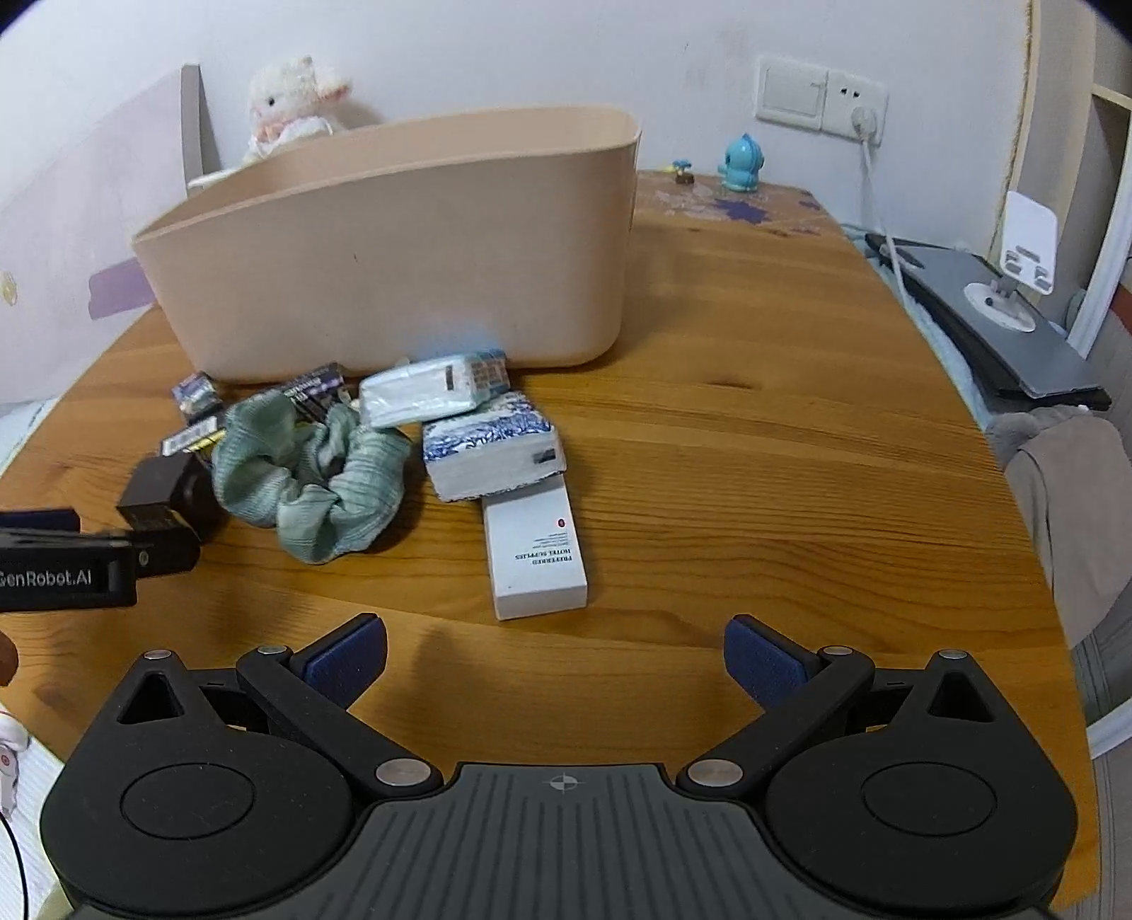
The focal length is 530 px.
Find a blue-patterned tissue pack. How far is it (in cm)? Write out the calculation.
Pixel: (497, 449)
Endpoints: (428, 474), (552, 425)
Size in pixels = sqrt((552 - 428)^2 + (474 - 425)^2) = 133 px
True size ≈ 4.5 cm
Distance from the camera = focal length * true size / size in pixels = 530 * 4.5 / 133 = 17.9 cm
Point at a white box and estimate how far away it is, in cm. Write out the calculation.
Pixel: (528, 525)
Endpoints: (487, 554), (577, 540)
Size in pixels = sqrt((577 - 487)^2 + (554 - 540)^2) = 91 px
True size ≈ 3.1 cm
Distance from the camera = focal length * true size / size in pixels = 530 * 3.1 / 91 = 18.1 cm
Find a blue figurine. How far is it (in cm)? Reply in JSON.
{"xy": [741, 167], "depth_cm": 49.0}
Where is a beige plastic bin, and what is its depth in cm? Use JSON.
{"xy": [367, 247], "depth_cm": 20.3}
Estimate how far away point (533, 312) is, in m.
0.234
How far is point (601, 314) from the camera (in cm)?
24.5
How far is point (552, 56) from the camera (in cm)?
47.0
